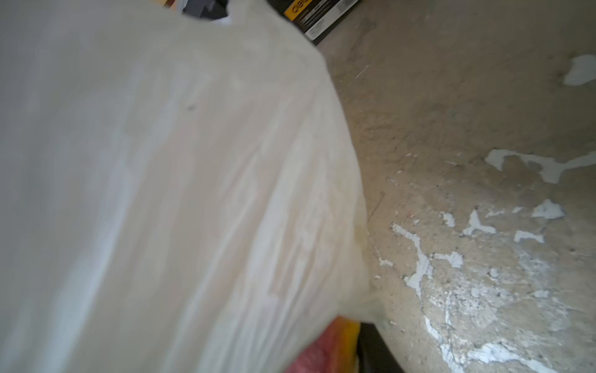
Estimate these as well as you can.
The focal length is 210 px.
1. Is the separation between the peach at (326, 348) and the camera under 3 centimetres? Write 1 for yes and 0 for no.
0
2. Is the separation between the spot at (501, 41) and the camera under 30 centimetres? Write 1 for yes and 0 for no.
1
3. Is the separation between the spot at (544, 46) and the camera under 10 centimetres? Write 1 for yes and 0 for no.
0
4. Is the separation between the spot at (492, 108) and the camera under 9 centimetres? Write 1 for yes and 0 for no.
0
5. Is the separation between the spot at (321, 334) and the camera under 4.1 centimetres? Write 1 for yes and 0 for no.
0
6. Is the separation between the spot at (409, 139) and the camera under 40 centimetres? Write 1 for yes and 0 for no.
1
